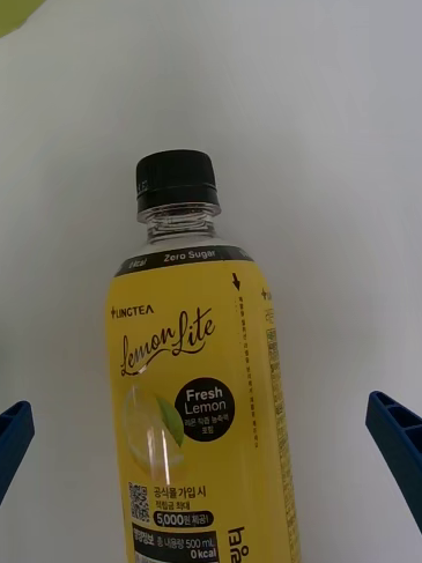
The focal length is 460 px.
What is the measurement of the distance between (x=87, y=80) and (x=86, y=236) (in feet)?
0.244

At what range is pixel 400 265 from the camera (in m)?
0.213

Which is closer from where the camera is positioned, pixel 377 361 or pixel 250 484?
pixel 250 484

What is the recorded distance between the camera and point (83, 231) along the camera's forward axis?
0.678 ft

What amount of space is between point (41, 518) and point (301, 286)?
6.14 inches

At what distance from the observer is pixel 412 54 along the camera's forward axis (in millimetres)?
219

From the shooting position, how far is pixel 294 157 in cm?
21.3

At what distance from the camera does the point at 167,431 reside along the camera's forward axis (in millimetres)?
143

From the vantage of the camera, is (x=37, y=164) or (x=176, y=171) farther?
(x=37, y=164)

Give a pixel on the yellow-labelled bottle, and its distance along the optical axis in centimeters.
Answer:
[204, 450], 14.2 centimeters

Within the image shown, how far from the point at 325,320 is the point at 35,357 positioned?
13.3 centimetres

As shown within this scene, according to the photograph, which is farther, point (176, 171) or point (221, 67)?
point (221, 67)

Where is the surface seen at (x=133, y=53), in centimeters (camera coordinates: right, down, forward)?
(-3.7, -10.8, 21.3)

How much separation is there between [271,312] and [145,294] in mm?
47

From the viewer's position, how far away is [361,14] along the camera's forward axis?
21.9 cm

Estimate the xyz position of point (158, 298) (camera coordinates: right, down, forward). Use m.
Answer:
(-0.017, 0.006, 0.146)

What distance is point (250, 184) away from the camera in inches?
8.33

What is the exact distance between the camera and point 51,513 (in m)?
0.199
